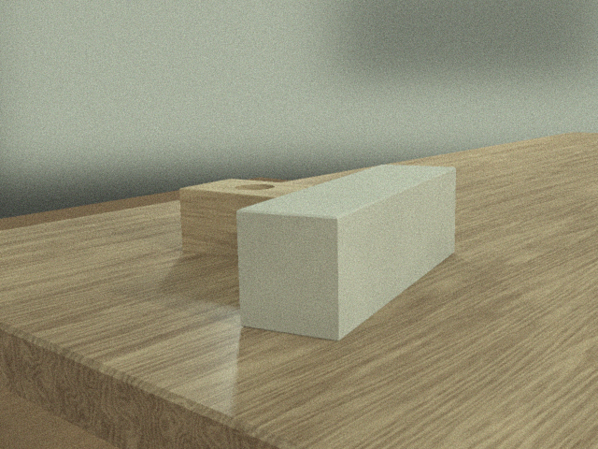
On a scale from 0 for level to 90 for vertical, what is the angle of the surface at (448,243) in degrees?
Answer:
90 degrees
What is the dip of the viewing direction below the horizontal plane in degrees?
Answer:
11 degrees
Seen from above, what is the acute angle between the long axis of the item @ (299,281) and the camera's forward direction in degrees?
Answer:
28 degrees
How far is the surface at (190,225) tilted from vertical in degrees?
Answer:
0 degrees
